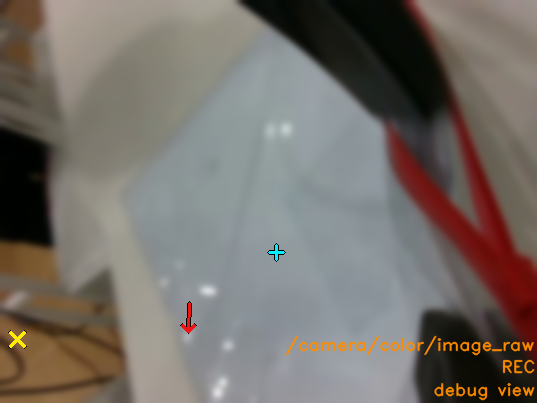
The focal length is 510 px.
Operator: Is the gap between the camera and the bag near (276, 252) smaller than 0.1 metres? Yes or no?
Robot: No.
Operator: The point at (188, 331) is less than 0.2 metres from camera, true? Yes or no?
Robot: No.
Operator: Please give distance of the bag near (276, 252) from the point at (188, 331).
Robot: 0.080 metres.
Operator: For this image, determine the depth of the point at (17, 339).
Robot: 1.900 metres.
